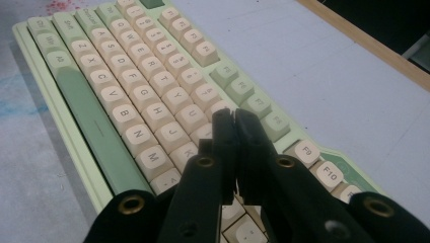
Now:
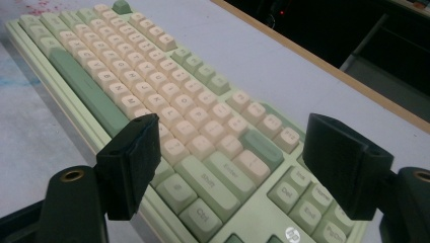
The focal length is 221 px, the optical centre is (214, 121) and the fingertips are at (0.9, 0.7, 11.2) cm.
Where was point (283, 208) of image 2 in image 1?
out of view
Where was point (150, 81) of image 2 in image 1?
[181, 120]
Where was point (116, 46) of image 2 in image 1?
[140, 61]
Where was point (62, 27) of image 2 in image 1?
[76, 34]
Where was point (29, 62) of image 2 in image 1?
[37, 82]
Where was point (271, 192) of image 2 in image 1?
out of view
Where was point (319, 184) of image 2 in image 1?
out of view
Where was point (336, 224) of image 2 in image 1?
out of view
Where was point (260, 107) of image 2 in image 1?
[335, 171]
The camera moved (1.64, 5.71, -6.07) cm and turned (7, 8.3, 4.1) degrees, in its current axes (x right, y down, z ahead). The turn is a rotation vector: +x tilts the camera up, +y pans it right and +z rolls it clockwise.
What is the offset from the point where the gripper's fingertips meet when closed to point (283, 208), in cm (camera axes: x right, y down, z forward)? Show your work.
Match in image 1: out of view, so can't triangulate
Estimated depth ≈ 15.4 cm
Right of the camera = (x - centre x) · depth / focal length = (283 - 214) · 15.4 / 221 = 4.8 cm
Down from the camera = (y - centre y) · depth / focal length = (208 - 121) · 15.4 / 221 = 6.1 cm
From the fingertips = (right, down, depth) - fingertips = (4.8, 6.1, 15.4) - (0.9, 0.7, 11.2) = (3.9, 5.4, 4.2) cm
If I closed now, would that point be between the fingertips? no
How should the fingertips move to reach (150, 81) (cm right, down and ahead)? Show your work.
Match in image 1: (181, 120)
Lens distortion: small
Corrected for the turn = (181, 120) rotated by (-7, -8.3, -4.1) degrees = (148, 151)
Disparity in y = 151 - 81 = 70 px
Pixels from centre = 151 - 121 = 30 px
Depth = (focal length · move down - pixels from centre · move ahead) / disparity = (221 · 5.71 - 30 · (-6.07)) / 70 = (1261.91 - (-182.1)) / 70 = 1444.01 / 70 = 20.6 cm
Right of the camera = (x - centre x) · depth / focal length = (150 - 214) · 20.6 / 221 = -6.0 cm
Down from the camera = (y - centre y) · depth / focal length = (81 - 121) · 20.6 / 221 = -3.7 cm
From the fingertips = (right, down, depth) - fingertips = (-6.0, -3.7, 20.6) - (0.9, 0.7, 11.2) = (-6.9, -4.4, 9.4) cm
If I closed now, would that point be between the fingertips? no
